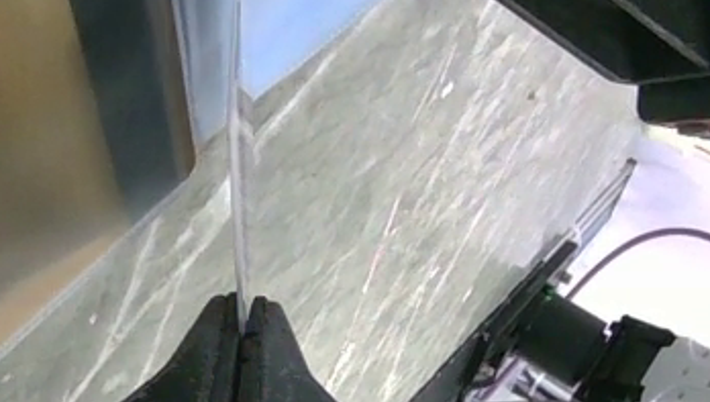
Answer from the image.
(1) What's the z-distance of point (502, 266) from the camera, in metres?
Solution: 0.59
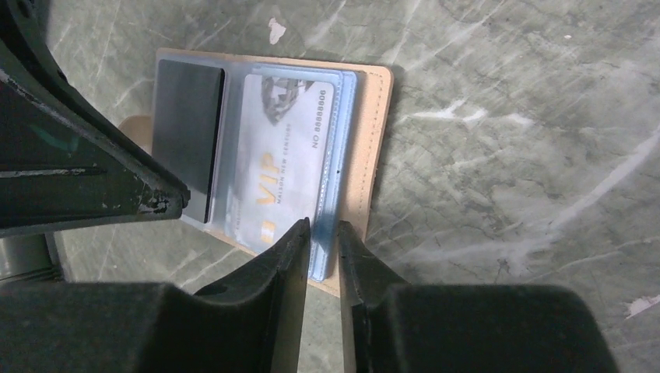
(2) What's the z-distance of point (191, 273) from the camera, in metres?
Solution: 0.22
